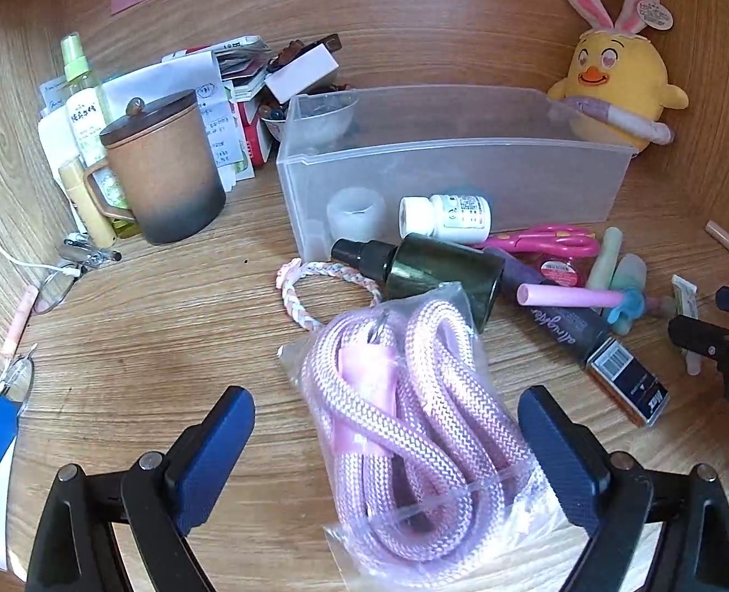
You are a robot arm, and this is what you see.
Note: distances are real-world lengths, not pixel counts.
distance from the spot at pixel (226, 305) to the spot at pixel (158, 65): 9 inches.
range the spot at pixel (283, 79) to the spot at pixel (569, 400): 14 inches.
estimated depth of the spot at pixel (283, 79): 11 inches.
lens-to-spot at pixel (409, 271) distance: 6 inches.
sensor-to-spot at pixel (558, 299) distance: 5 inches.
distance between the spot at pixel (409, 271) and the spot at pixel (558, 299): 3 inches.
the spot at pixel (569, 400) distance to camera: 5 inches.
